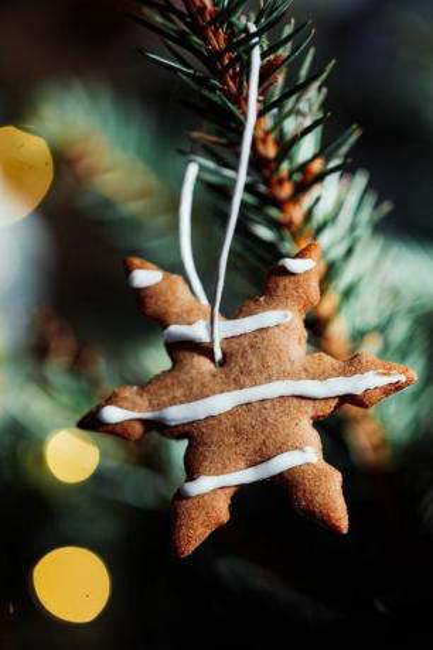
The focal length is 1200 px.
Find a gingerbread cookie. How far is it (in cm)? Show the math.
Pixel: (244, 396)
Endpoints: (179, 277), (320, 523)
Size in pixels = sqrt((320 - 179)**2 + (523 - 277)**2) = 284 px
Actual size ~ 6.1 cm
Distance from the camera = focal length * actual size / size in pixels = 1200 * 6.1 / 284 = 25.8 cm
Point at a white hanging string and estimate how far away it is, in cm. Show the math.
Pixel: (237, 190)
Endpoints: (217, 362), (253, 26)
Size in pixels = sqrt((253 - 217)**2 + (362 - 26)**2) = 338 px
Actual size ~ 6.9 cm
Distance from the camera = focal length * actual size / size in pixels = 1200 * 6.9 / 338 = 24.5 cm
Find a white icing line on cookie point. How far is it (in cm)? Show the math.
Pixel: (255, 396)
Endpoints: (99, 418), (402, 376)
Size in pixels = sqrt((402 - 99)**2 + (418 - 376)**2) = 306 px
Actual size ~ 6.5 cm
Distance from the camera = focal length * actual size / size in pixels = 1200 * 6.5 / 306 = 25.5 cm
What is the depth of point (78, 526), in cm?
35.6
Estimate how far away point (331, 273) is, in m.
0.291
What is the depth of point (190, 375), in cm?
26.4
